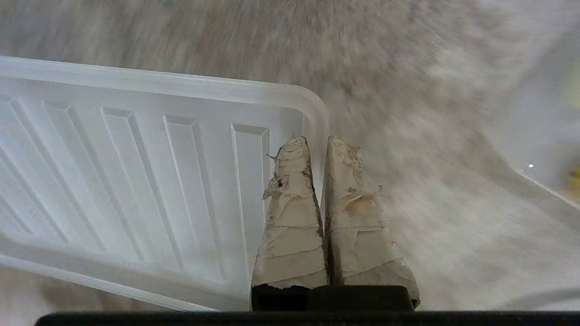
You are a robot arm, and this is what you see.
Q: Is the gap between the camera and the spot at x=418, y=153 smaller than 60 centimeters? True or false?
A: True
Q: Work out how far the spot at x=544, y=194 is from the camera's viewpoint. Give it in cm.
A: 33.4 centimeters
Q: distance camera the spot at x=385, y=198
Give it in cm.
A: 34.3 centimeters
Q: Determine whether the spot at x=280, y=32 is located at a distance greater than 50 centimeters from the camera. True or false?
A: False
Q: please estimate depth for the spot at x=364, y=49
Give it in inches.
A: 10.5 inches
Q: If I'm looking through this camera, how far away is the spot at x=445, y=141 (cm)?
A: 30.7 centimeters
